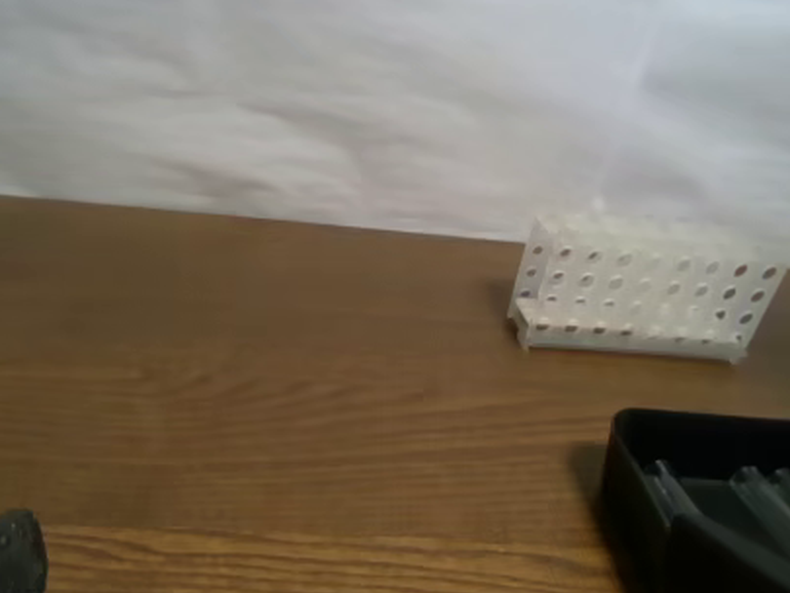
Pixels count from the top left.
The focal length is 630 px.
Before the grasp: does the translucent white rack fit within a 6.9 inches grip aperture? (Y/N) Y
How big is the translucent white rack along its longest side, in inches? Answer in a sentence. Based on the photo, the length of the translucent white rack is estimated at 7.4 inches.
